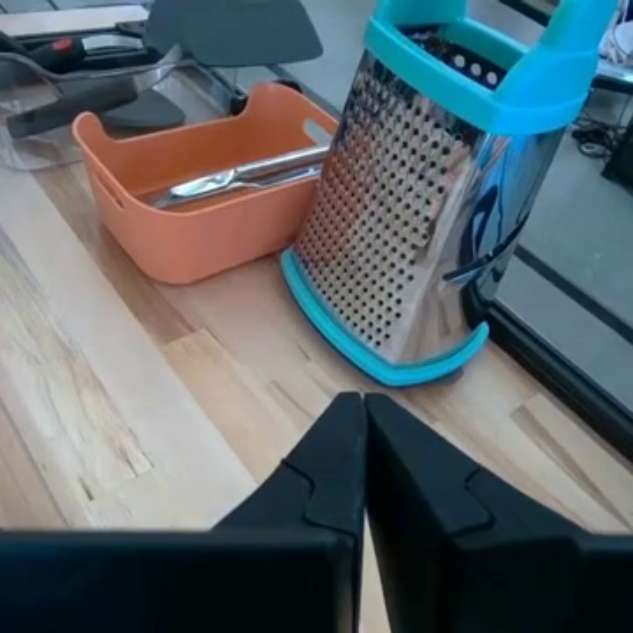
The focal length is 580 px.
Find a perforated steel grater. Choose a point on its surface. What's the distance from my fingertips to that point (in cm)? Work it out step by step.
Where the fingertips would meet: at (366, 416), depth ≈ 10.9 cm
Perforated steel grater: at (440, 210), depth ≈ 31.4 cm
Ahead = object depth − fingertip depth = 31.4 − 10.9 = 20.5 cm
Right of the fingertips ≈ 6.1 cm
Down from the fingertips ≈ -7.8 cm
Straight-line distance = √(ahead² + right² + down²) = √(20.5² + 6.1² + (-7.8)²) = 22.8 cm
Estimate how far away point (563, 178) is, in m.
2.561
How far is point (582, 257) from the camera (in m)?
2.151
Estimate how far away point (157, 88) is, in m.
0.543
